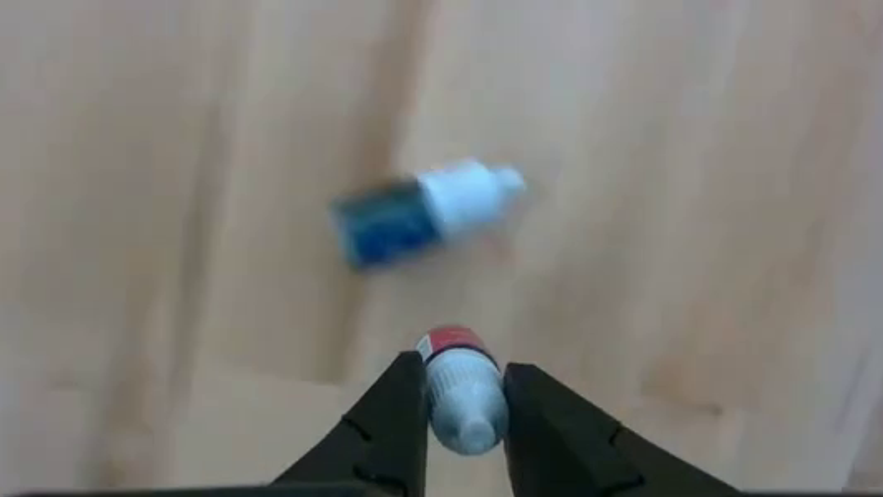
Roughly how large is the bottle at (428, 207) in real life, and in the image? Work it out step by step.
True size ≈ 4.8 cm
Endpoints: (340, 239), (520, 176)
Size in pixels = √((520 − 340)² + (239 − 176)²) = 191 px
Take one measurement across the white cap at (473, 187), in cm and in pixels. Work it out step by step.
True size ≈ 1.6 cm
Endpoints: (464, 163), (488, 223)
Size in pixels = √((488 − 464)² + (223 − 163)²) = 65 px
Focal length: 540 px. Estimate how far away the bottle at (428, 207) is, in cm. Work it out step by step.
Depth = focal length × true size / size in pixels = 540 × 4.8 / 191 = 13.6 cm
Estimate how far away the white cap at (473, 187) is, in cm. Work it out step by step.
Depth = focal length × true size / size in pixels = 540 × 1.6 / 65 = 13.3 cm
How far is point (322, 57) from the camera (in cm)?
13.4
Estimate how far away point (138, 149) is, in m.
0.131
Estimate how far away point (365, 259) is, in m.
0.129
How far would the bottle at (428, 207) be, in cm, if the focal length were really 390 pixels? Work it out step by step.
Depth = focal length × true size / size in pixels = 390 × 4.8 / 191 = 9.8 cm
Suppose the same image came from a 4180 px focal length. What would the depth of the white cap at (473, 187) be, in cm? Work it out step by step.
Depth = focal length × true size / size in pixels = 4180 × 1.6 / 65 = 102.9 cm
